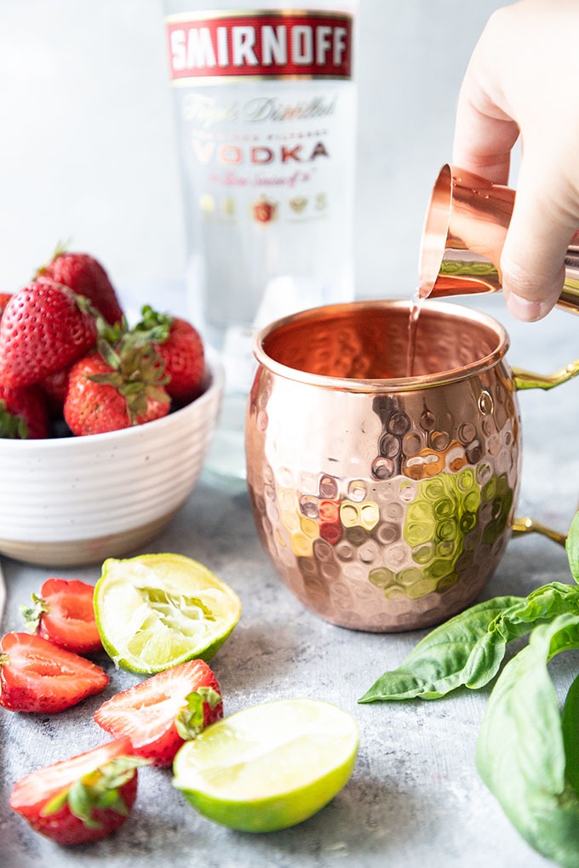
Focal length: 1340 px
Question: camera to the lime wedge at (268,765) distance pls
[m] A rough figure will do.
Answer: I'd estimate 0.38 meters.

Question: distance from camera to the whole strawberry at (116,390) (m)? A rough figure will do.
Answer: The depth is 0.49 meters.

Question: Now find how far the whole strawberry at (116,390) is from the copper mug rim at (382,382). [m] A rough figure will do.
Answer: About 0.12 meters, straight-line.

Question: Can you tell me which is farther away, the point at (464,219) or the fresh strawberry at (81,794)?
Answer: That would be the point at (464,219).

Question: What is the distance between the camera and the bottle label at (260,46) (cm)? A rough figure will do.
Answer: Somewhere near 56 centimeters.

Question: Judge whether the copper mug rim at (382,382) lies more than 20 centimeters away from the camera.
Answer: Yep.

